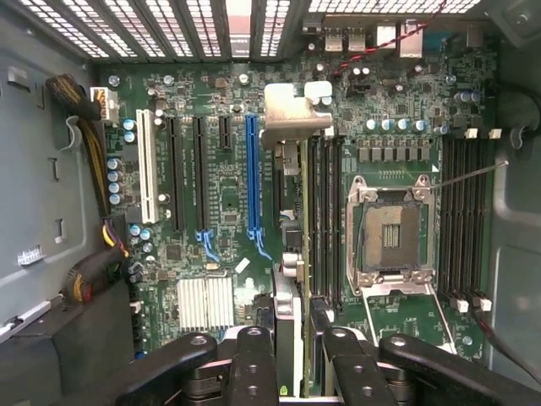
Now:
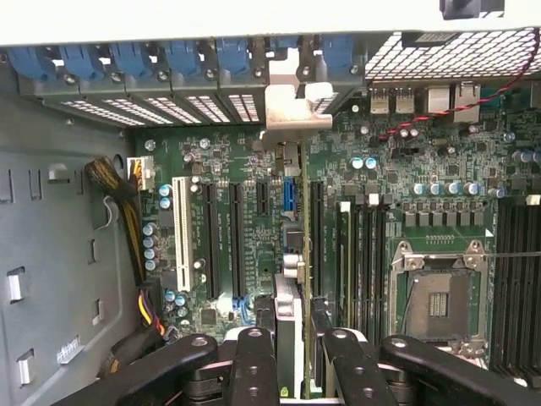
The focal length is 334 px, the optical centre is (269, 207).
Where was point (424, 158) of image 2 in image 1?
[376, 98]
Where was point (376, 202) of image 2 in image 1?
[331, 135]
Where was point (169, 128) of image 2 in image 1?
[133, 64]
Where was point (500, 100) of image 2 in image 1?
[442, 44]
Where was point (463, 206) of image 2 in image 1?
[412, 143]
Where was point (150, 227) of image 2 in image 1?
[114, 161]
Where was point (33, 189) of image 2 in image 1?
out of view
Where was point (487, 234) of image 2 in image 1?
[433, 170]
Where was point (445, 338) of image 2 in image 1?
[397, 267]
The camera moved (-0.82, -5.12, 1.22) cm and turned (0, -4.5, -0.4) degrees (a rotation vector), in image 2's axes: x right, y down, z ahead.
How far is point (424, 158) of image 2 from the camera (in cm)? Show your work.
Same point in image 1: (376, 98)
Lens distortion: small
Corrected for the turn = (376, 98) rotated by (0, 4.5, 0.4) degrees = (407, 96)
Disparity in y = 96 - 158 = -62 px
Pixels from centre = 96 - 207 = -111 px
Depth = (focal length · move down - pixels from centre · move ahead) / disparity = (334 · (-5.12) - (-111) · 1.22) / (-62) = (-1710.08 - (-135.42)) / (-62) = -1574.66 / (-62) = 25.4 cm
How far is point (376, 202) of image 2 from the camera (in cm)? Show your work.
Same point in image 1: (331, 135)
Lens distortion: small
Corrected for the turn = (331, 135) rotated by (0, 4.5, 0.4) degrees = (359, 134)
Disparity in y = 134 - 202 = -68 px
Pixels from centre = 134 - 207 = -73 px
Depth = (focal length · move down - pixels from centre · move ahead) / disparity = (334 · (-5.12) - (-73) · 1.22) / (-68) = (-1710.08 - (-89.06)) / (-68) = -1621.02 / (-68) = 23.8 cm
